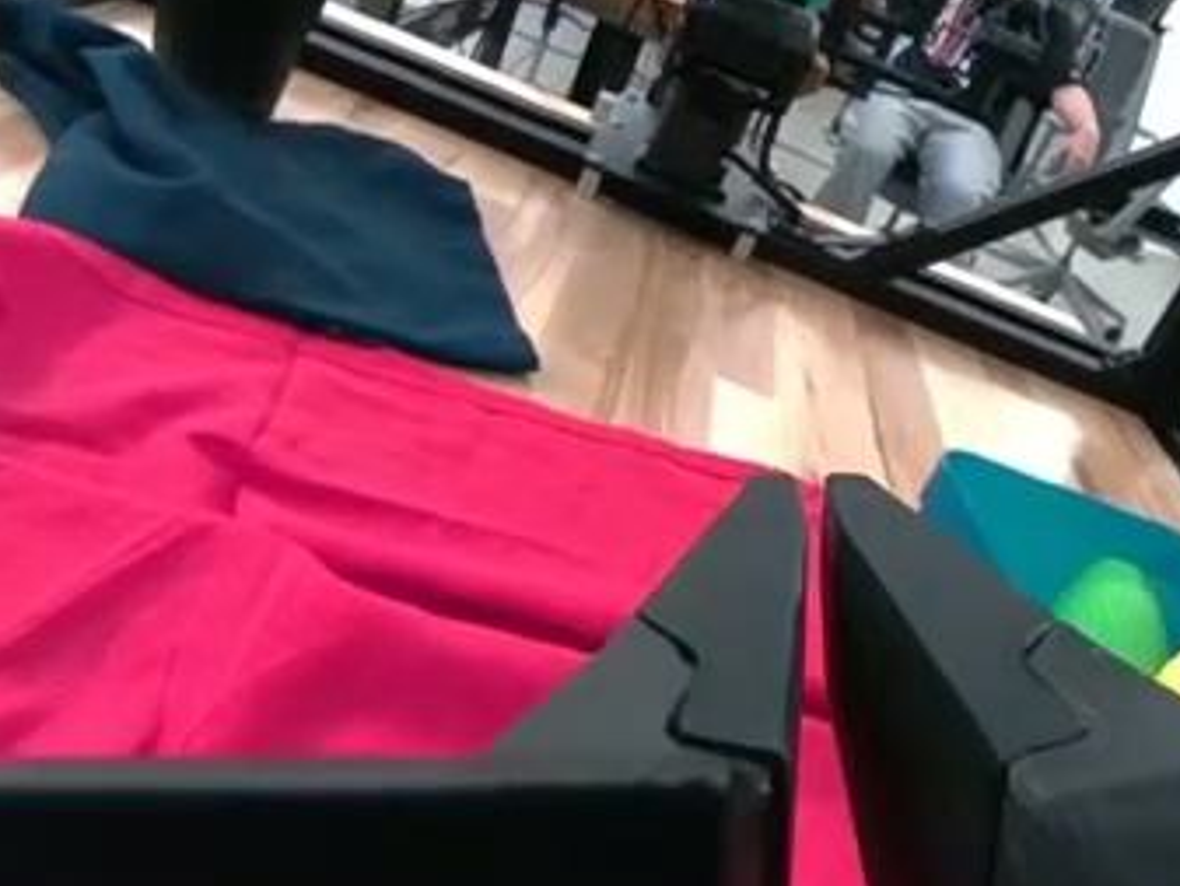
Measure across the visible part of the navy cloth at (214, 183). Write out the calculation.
Real size ≈ 24.0 cm
Opposite edges: (18, 99), (513, 311)
Size in the image = √((513 − 18)² + (311 − 99)²) = 538 px
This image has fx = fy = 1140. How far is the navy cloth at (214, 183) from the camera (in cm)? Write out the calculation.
Depth = focal length × real size ÷ size in the image = 1140 × 24.0 ÷ 538 = 50.9 cm
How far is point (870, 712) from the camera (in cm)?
8.5
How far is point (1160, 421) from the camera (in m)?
0.783
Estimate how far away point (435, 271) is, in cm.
53.4
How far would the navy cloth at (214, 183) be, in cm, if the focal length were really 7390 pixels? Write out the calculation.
Depth = focal length × real size ÷ size in the image = 7390 × 24.0 ÷ 538 = 329.7 cm
